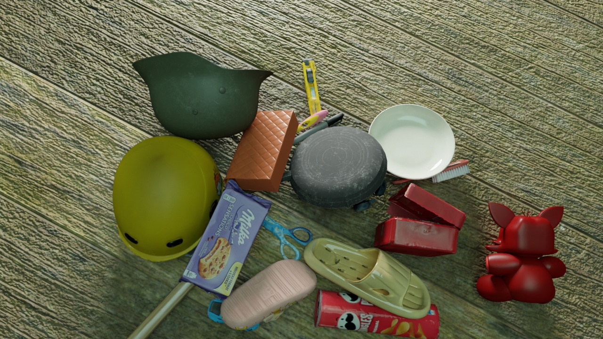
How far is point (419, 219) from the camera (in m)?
0.77
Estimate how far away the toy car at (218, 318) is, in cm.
83.9
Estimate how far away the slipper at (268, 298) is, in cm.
83.0
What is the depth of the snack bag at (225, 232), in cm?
80.7
